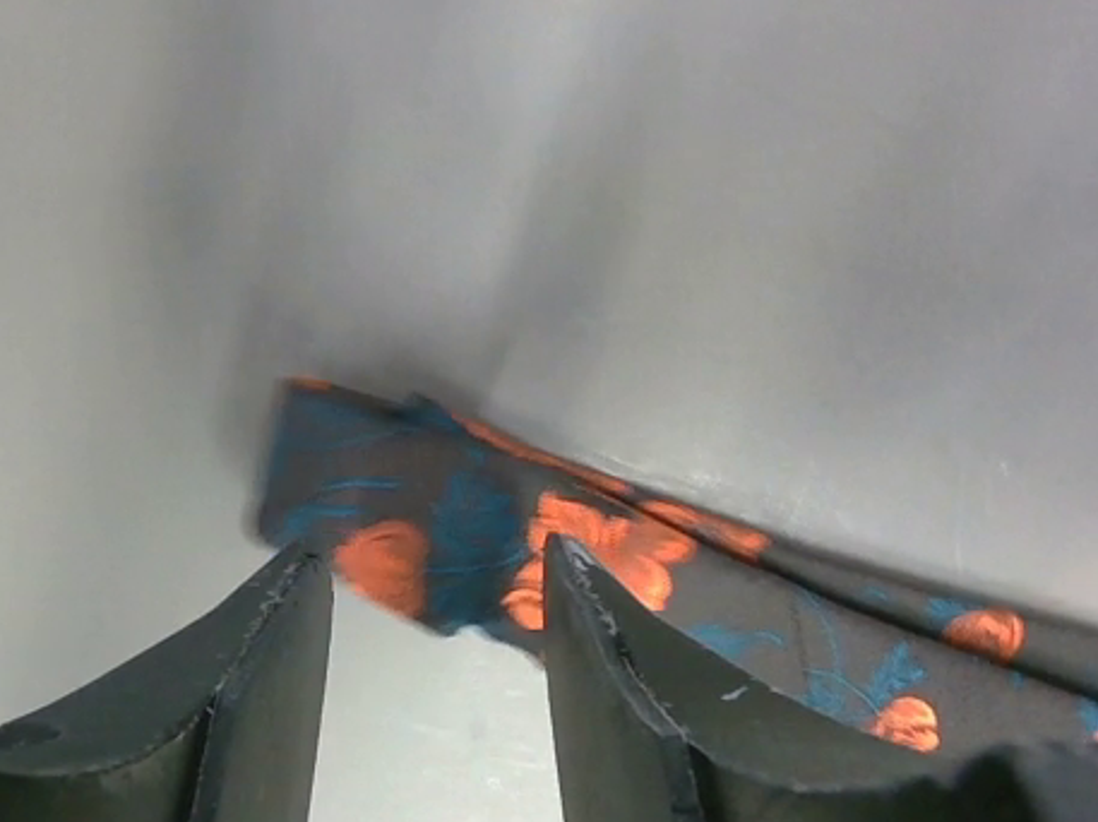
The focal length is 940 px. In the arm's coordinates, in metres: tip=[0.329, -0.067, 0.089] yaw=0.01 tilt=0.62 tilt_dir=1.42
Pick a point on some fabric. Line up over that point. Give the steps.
Fabric: pixel (431, 508)
Spot straight below the gripper: (401, 446)
Error right in the image ≈ 0.007 m
Error up in the image ≈ -0.014 m
Image right, in the arm's axes = (cos(yaw), sin(yaw)) = (cos(0.01), sin(0.01)) = (1.000, 0.010)
Image up, in the arm's axes = (-sin(yaw), cos(yaw)) = (-0.010, 1.000)
Move = error right × image right + error up × image up = 0.007 × (1.000, 0.010) + (-0.014) × (-0.010, 1.000) = (0.007, -0.014) m
Target = tip + move = (0.329, -0.067) + (0.007, -0.014) = (0.336, -0.081) m
Distance to move = √(0.007² + (-0.014)²) = 0.016 m
Already lined up (within 0.02 m)? 0.016 < 0.02, so yes
